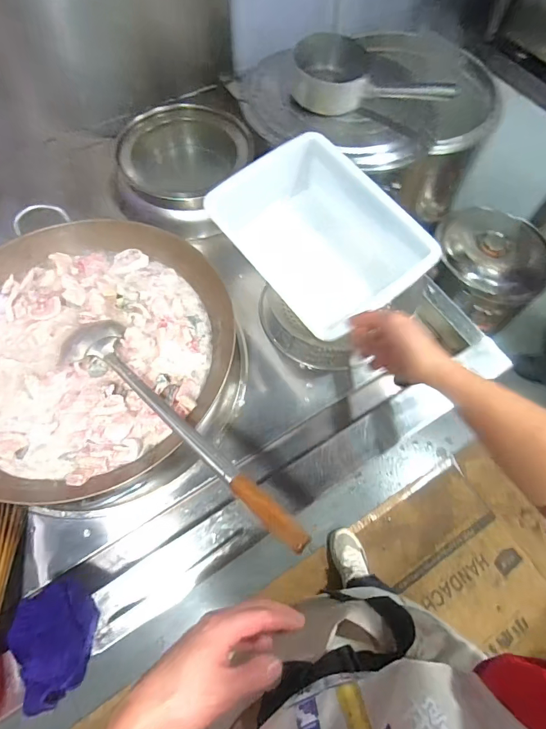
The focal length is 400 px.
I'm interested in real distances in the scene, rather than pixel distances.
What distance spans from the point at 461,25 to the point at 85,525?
1.749 metres

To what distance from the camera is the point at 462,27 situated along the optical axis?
1.276 m

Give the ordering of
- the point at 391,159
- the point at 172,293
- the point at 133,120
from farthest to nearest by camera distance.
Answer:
the point at 391,159 → the point at 133,120 → the point at 172,293

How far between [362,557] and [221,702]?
111.4 cm

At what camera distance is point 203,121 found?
0.968 m

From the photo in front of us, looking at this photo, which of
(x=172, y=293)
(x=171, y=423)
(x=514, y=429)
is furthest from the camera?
(x=172, y=293)

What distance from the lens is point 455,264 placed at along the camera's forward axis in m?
1.282

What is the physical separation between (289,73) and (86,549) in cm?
118.1

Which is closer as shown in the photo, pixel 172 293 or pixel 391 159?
pixel 172 293

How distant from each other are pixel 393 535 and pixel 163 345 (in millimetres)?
1154

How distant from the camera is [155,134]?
3.131 ft

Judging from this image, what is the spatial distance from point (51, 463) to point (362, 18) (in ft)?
5.217

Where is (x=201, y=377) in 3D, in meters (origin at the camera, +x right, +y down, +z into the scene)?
(-0.120, 0.021, 0.666)

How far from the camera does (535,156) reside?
1.327 m

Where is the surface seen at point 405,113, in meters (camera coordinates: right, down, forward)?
(0.337, -0.636, 1.012)

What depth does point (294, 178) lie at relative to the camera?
818 millimetres

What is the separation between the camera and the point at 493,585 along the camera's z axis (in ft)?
4.472

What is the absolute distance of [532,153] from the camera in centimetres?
132.9

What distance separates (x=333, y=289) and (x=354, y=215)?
17.8 centimetres

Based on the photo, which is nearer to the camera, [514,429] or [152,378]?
[514,429]

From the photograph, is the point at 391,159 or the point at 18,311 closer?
the point at 18,311

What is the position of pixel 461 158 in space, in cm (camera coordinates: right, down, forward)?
(54.6, -59.7, 115.3)

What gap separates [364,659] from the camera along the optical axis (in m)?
0.380
